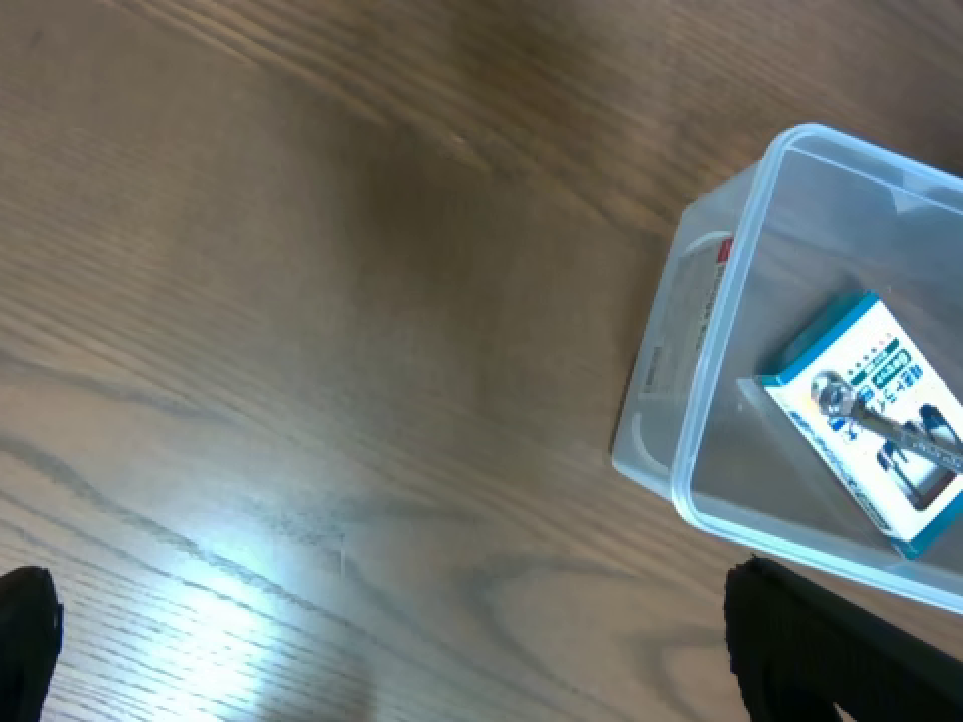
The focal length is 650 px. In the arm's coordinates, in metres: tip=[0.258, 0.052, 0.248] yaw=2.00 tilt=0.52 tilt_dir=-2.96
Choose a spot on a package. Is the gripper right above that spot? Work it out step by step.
Package: at (911, 494)
Going straight down, the gripper lands at: (345, 444)
Gap right in the image ≈ 0.313 m
Gap up in the image ≈ -0.027 m
Image right, in the arm's axes = (cos(yaw), sin(yaw)) = (cos(2.00), sin(2.00)) = (-0.416, 0.909)
Image up, in the arm's axes = (-sin(yaw), cos(yaw)) = (-0.909, -0.416)
Move = gap right * image right + gap up * image up = 0.313 * (-0.416, 0.909) + (-0.027) * (-0.909, -0.416) = (-0.106, 0.296) m
Goal = tip + move = (0.258, 0.052) + (-0.106, 0.296) = (0.152, 0.348) m
Length of the move = sqrt((-0.106)^2 + 0.296^2) = 0.314 m
Lined up (within 0.02 m)? 0.314 >= 0.02, so no
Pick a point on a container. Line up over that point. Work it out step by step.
Container: at (839, 219)
Going straight down, the gripper lands at: (345, 444)
Gap right in the image ≈ 0.277 m
Gap up in the image ≈ 0.128 m
Image right, in the arm's axes = (cos(yaw), sin(yaw)) = (cos(2.00), sin(2.00)) = (-0.416, 0.909)
Image up, in the arm's axes = (-sin(yaw), cos(yaw)) = (-0.909, -0.416)
Move = gap right * image right + gap up * image up = 0.277 * (-0.416, 0.909) + 0.128 * (-0.909, -0.416) = (-0.232, 0.199) m
Goal = tip + move = (0.258, 0.052) + (-0.232, 0.199) = (0.026, 0.251) m
Length of the move = sqrt((-0.232)^2 + 0.199^2) = 0.306 m
Lined up before the move (within 0.02 m)? 0.306 >= 0.02, so no
